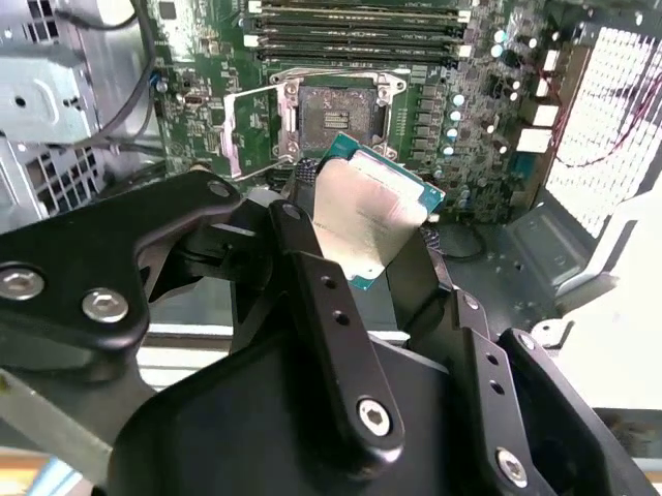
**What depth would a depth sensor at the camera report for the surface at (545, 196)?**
0.313 meters

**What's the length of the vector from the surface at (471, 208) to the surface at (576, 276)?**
0.138 meters

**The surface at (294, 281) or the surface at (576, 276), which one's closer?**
The surface at (294, 281)

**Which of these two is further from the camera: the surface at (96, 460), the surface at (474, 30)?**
The surface at (474, 30)

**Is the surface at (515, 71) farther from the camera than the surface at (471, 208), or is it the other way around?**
The surface at (471, 208)

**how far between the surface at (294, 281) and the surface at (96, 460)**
0.044 meters

